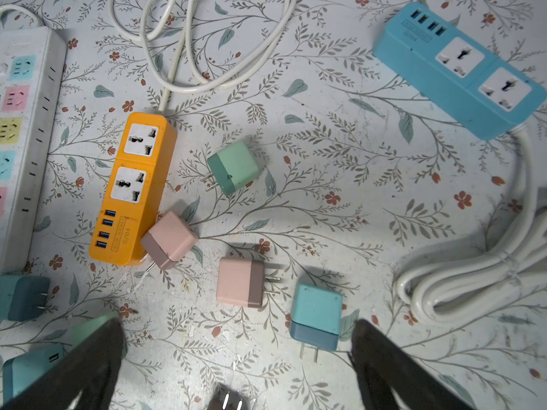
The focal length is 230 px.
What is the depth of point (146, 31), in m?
0.33
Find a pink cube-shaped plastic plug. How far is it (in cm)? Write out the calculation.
Pixel: (240, 286)
Edges: (217, 279), (263, 284)
Apparent size = √((263 - 217)² + (284 - 279)²) = 46 px
Actual size ≈ 4.5 cm
Depth = focal length · actual size / apparent size = 230 · 4.5 / 46 = 22.5 cm
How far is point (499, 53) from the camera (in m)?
0.26
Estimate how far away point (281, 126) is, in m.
0.28
